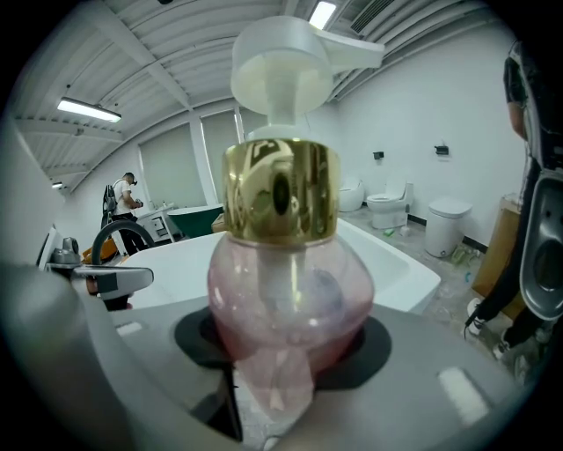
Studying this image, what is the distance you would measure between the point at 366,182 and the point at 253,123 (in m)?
2.768

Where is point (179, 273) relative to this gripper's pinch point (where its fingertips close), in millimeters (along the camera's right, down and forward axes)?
(-684, 273, 633)

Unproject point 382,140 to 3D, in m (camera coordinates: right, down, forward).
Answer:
(1.759, -1.492, 1.788)

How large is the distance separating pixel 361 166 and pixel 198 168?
353.3 centimetres

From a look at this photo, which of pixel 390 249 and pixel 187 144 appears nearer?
pixel 390 249

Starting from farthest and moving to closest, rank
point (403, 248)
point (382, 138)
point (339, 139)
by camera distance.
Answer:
point (339, 139) → point (382, 138) → point (403, 248)

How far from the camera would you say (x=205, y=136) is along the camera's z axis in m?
2.415

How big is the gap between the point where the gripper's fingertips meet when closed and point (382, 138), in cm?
289.5

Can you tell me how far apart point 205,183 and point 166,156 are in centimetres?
123.7

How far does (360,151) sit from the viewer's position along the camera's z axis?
7.836 ft

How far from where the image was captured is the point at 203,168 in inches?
99.33

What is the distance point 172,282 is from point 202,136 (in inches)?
118.57

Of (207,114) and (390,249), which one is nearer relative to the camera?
(390,249)

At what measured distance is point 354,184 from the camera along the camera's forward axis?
2.449 metres

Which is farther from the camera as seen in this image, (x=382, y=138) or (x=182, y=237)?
(x=182, y=237)

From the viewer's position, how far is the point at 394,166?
173.8 centimetres

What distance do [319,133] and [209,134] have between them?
8.212 feet

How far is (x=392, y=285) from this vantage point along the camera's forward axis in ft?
1.040

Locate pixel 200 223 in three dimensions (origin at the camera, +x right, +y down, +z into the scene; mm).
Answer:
(-1512, -33, 2223)

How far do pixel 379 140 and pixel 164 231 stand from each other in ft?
14.995

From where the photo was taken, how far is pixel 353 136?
2.423 meters

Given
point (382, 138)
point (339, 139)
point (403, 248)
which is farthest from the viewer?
point (339, 139)

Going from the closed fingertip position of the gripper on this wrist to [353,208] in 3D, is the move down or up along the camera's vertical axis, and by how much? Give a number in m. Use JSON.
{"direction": "up", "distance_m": 0.392}

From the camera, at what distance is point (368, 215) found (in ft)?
7.203

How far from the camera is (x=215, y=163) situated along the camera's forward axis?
2645mm

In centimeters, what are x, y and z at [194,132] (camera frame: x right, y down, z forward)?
(-189.4, -200.2, 223.1)

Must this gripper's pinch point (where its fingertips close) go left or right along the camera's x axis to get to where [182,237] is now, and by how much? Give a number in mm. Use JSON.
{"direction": "left", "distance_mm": 2343}
